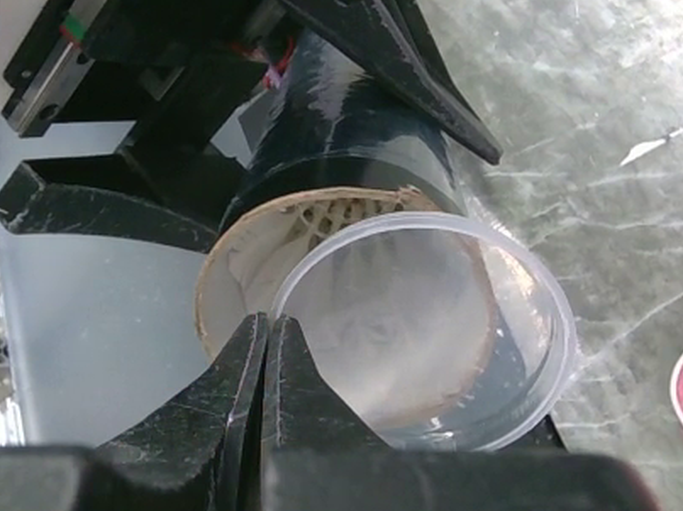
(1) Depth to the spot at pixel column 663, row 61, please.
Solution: 393 mm
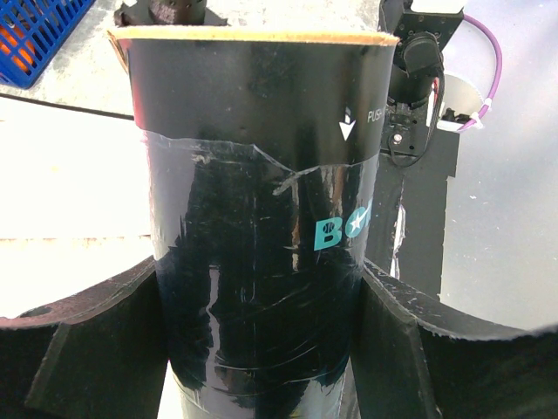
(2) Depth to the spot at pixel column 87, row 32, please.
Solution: 550 mm
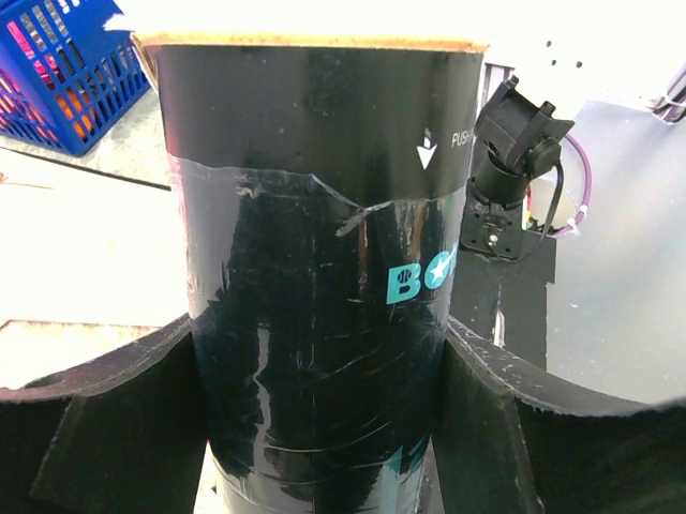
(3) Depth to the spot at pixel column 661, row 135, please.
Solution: 621 mm
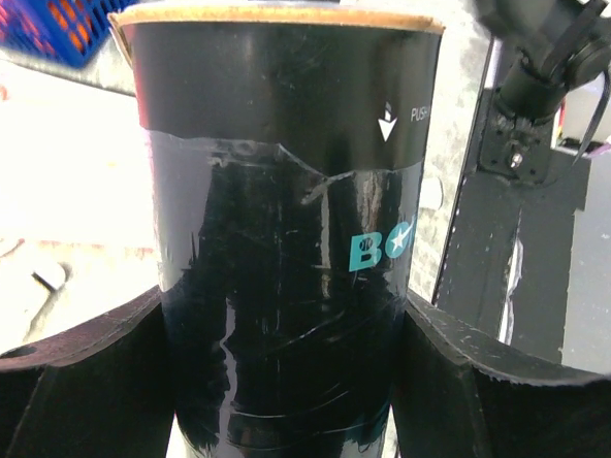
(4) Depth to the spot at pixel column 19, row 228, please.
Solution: 401 mm
